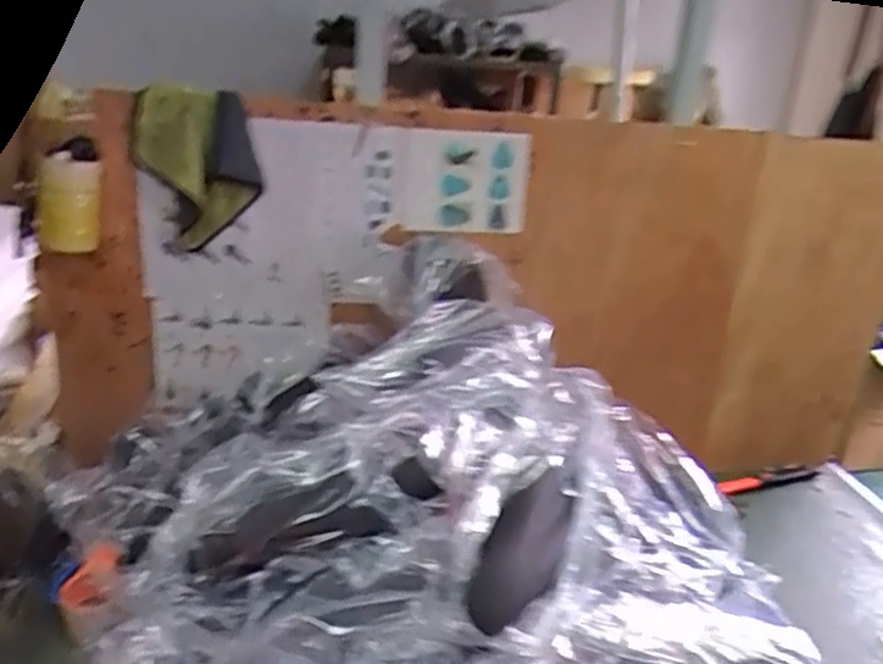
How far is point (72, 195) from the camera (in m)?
1.099
